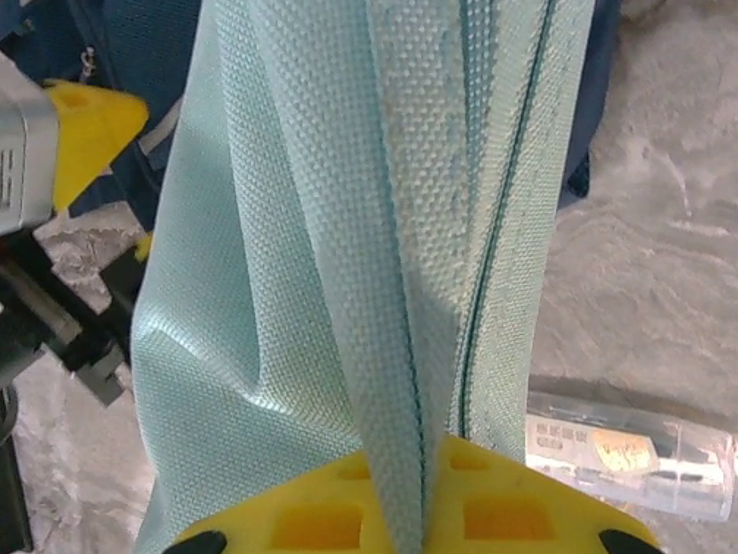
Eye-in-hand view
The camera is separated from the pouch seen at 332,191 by 7.5 centimeters.
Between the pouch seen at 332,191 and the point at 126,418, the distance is 49.7 centimeters.
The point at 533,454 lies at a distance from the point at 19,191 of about 24.9 centimeters.
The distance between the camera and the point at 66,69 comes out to 40.8 centimeters.
